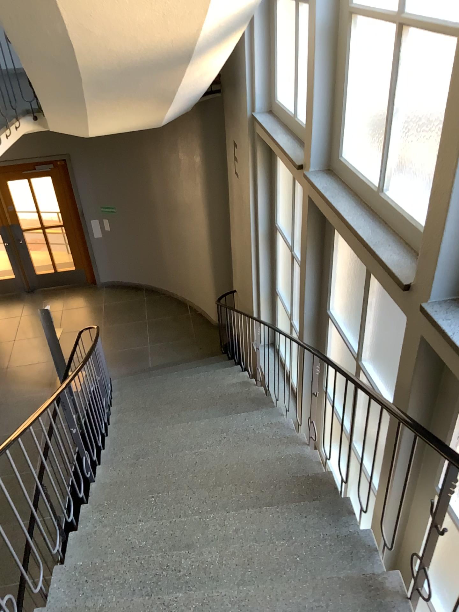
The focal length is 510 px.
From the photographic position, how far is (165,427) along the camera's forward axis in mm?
4559

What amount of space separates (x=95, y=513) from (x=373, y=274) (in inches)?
84.5

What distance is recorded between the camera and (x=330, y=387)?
3.30 metres

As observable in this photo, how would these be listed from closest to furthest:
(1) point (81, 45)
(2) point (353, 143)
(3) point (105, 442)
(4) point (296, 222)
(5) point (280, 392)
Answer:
(1) point (81, 45) → (2) point (353, 143) → (4) point (296, 222) → (3) point (105, 442) → (5) point (280, 392)

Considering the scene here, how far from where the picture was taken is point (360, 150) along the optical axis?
320 cm

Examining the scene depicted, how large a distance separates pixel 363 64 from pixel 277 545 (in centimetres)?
281

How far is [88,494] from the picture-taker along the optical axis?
3.34 meters

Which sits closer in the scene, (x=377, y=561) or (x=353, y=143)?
(x=377, y=561)

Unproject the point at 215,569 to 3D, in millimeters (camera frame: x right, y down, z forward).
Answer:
(-65, 1308, 2473)

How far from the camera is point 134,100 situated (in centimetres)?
418

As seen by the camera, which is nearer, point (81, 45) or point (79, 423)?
point (81, 45)

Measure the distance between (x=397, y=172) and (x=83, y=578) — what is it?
8.48 feet

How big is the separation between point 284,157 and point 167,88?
1.08m

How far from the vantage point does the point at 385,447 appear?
227 centimetres

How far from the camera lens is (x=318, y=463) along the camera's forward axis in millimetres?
3547

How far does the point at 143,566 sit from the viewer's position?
2.55 m

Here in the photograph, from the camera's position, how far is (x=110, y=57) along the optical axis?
3.20 metres

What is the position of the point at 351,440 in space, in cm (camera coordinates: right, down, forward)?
(69, 78, 284)

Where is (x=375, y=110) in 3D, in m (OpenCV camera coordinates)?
(0.87, -1.12, 3.01)

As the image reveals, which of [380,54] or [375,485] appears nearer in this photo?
[375,485]

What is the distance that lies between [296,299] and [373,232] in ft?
5.13

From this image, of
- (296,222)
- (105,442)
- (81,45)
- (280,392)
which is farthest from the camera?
(280,392)

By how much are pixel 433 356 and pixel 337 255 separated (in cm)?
165
